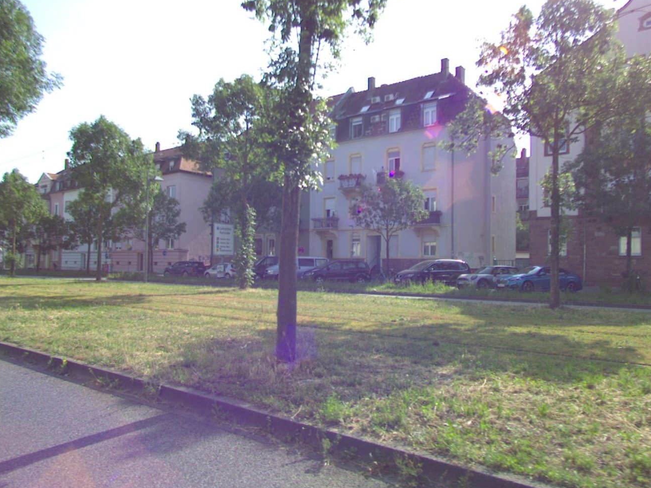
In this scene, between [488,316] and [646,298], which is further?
[646,298]

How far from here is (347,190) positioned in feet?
141

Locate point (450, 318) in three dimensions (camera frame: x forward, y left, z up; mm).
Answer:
(11969, -3000, -1734)

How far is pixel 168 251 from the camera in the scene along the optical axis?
60653 millimetres

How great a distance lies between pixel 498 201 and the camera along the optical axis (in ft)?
145

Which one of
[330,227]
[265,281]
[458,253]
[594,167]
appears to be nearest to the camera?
[594,167]

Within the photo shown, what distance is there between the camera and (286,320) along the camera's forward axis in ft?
36.8

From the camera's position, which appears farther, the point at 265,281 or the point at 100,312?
the point at 265,281

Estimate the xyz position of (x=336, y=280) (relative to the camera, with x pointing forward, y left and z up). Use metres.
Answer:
(29.09, -0.64, -2.07)

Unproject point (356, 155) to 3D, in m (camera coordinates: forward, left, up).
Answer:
(43.86, -2.79, 7.59)

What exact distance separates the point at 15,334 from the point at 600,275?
32.5 metres

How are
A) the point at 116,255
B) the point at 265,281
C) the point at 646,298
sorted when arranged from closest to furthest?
the point at 646,298 → the point at 265,281 → the point at 116,255

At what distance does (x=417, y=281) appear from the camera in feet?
91.1

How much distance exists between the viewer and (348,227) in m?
44.2

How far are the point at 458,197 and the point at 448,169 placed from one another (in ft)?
7.52

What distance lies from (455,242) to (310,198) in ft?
49.0

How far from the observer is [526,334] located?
31.0 ft

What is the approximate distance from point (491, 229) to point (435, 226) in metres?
7.64

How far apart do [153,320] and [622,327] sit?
9945mm

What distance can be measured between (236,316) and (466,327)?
17.7 ft

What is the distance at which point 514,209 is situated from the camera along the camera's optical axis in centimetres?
4784

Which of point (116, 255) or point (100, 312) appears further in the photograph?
point (116, 255)

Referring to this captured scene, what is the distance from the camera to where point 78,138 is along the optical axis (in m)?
29.3
